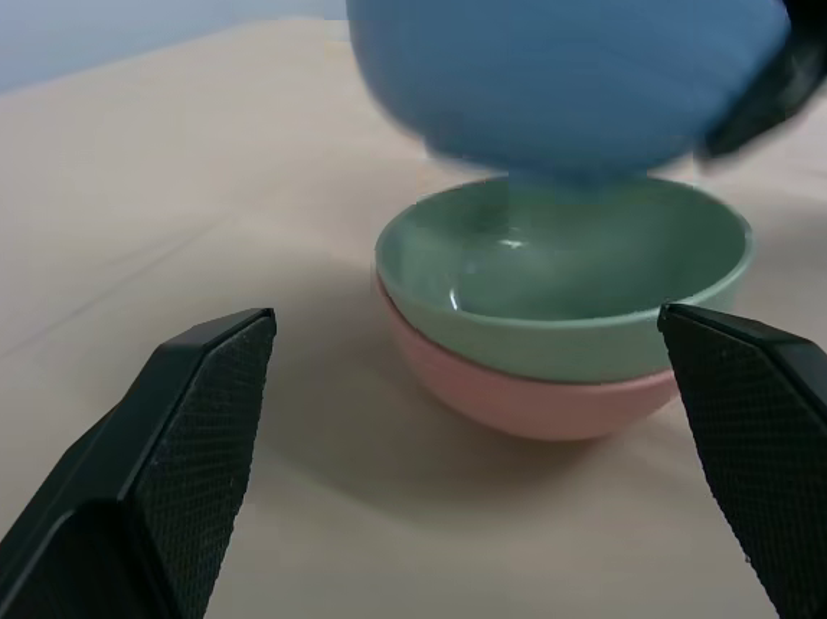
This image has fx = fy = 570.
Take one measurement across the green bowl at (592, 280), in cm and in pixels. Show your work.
Real size ≈ 11.0 cm
Endpoints: (384, 282), (739, 279)
Apparent size = sqrt((739 - 384)^2 + (282 - 279)^2) = 355 px
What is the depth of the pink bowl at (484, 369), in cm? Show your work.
Real size ≈ 8.3 cm
Endpoints: (397, 343), (643, 418)
Apparent size = sqrt((643 - 397)^2 + (418 - 343)^2) = 257 px
Depth = focal length * real size / apparent size = 570 * 8.3 / 257 = 18.4 cm
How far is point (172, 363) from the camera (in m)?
0.072
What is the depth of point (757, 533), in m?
0.073
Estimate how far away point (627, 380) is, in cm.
16.3
